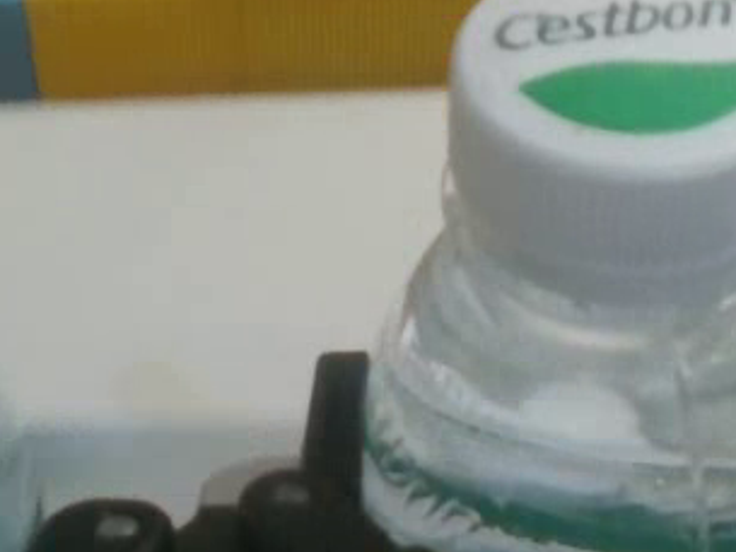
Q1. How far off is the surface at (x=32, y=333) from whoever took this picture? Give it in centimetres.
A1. 60.1

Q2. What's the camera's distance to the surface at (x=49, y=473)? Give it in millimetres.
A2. 482

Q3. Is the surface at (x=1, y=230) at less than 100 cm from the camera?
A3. Yes.

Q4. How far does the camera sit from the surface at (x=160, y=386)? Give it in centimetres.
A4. 58.2

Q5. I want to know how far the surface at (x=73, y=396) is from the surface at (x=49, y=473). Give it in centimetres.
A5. 9.7

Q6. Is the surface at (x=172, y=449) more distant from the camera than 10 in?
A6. Yes.

